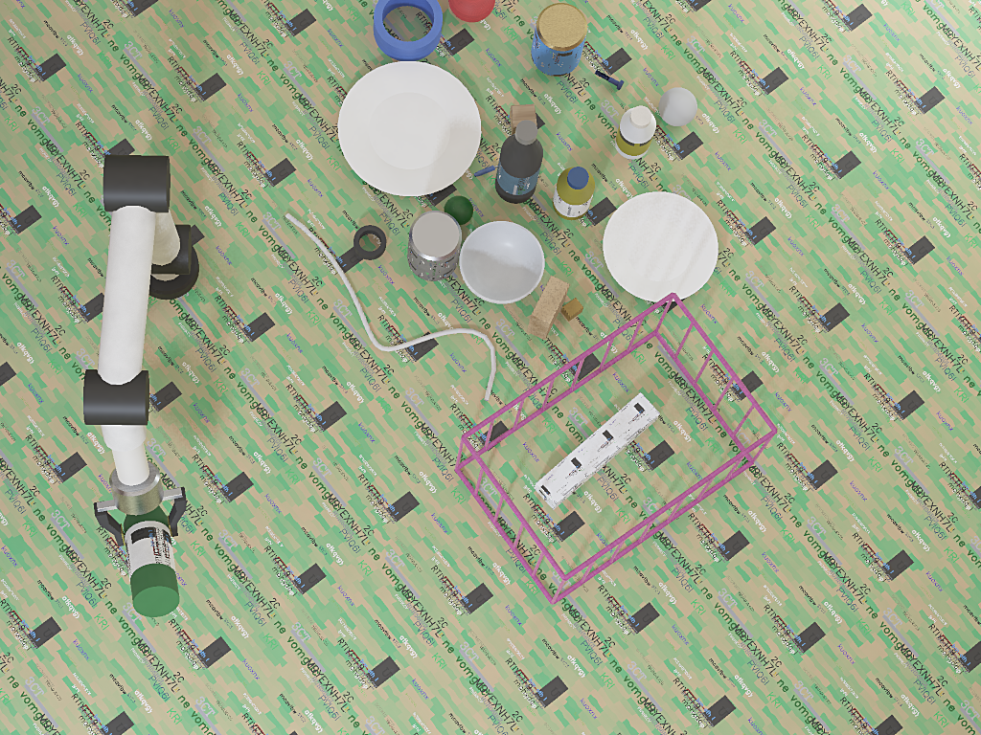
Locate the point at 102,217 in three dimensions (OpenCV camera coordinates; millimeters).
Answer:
(-558, -215, 3626)

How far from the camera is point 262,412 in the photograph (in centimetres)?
356.8

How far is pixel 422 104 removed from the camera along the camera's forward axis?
12.115 ft

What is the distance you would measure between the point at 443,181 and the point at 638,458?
1.616ft

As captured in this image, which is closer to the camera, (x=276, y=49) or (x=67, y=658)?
(x=67, y=658)

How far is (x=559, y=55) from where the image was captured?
11.917 feet

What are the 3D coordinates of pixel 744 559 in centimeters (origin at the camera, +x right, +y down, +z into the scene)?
(35.8, 27.0, 355.6)

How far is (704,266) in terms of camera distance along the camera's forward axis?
3.64 m

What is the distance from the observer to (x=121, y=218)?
3.07m

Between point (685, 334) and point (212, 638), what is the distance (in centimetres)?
77.7

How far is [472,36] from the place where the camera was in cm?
372.8

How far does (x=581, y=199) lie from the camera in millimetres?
3584

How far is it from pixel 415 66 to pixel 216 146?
313mm

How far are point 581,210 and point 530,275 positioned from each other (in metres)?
0.12

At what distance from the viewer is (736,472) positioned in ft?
11.74
